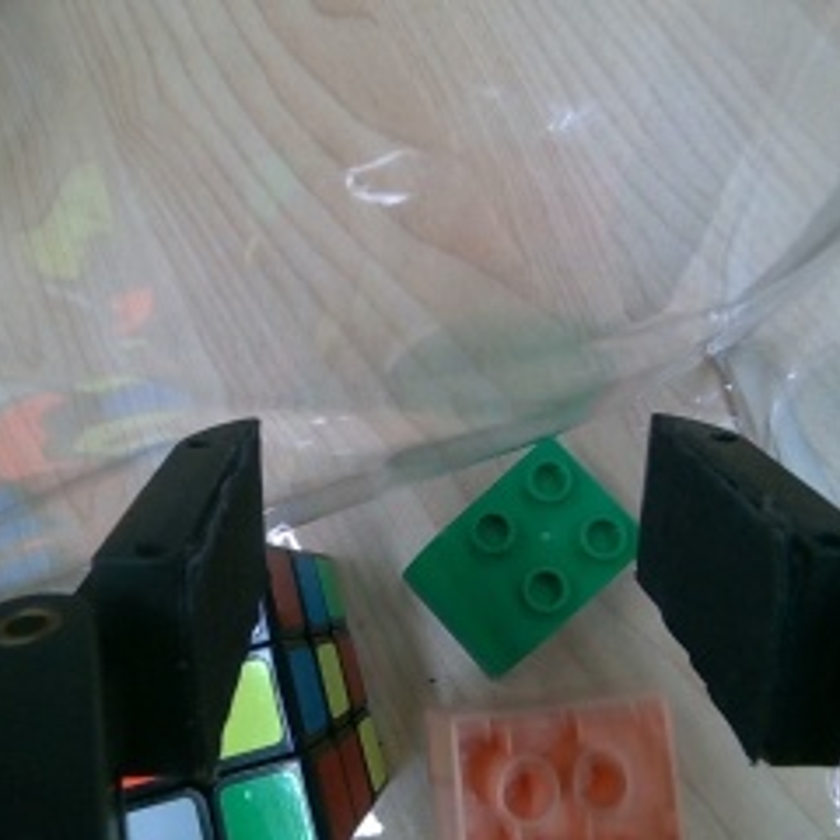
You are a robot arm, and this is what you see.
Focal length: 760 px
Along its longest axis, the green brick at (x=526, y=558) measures 4 cm.
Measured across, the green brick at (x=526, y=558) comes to 3 cm.
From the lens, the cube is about 13 cm away.
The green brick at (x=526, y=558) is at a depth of 16 cm.
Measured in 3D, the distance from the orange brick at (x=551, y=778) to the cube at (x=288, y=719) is 6 cm.
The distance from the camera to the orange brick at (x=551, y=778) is 15 cm.
